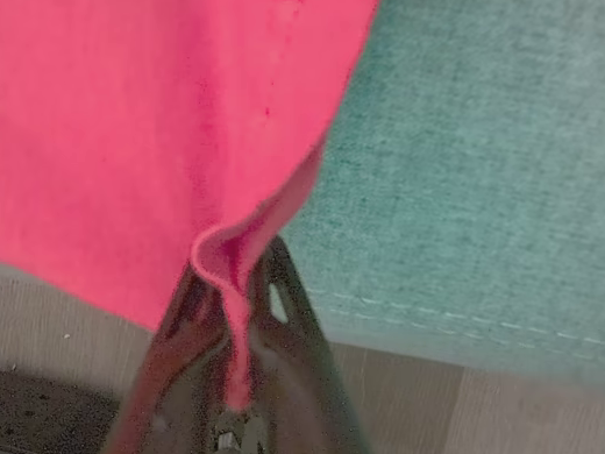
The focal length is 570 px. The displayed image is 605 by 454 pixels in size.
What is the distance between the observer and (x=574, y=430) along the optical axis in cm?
59.9

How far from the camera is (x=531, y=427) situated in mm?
598

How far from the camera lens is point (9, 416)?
49.1cm

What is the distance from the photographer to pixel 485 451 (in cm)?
60.6
